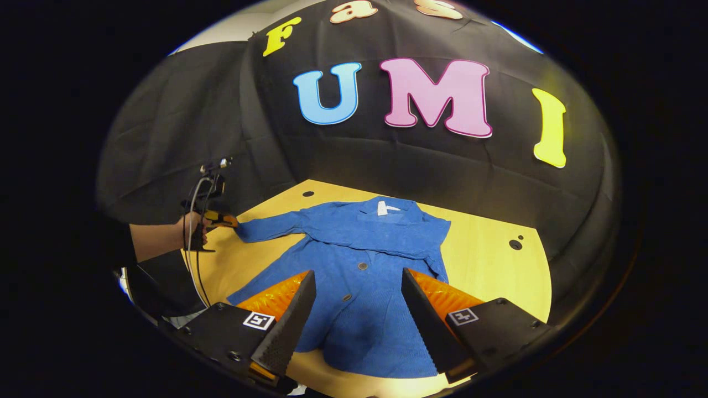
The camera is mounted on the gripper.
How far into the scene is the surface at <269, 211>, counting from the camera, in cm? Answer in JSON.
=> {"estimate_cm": 64.2}
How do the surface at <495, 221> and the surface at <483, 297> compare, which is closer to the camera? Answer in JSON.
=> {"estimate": "surface at <483, 297>"}
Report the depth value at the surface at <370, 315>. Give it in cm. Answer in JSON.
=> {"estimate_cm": 24.7}
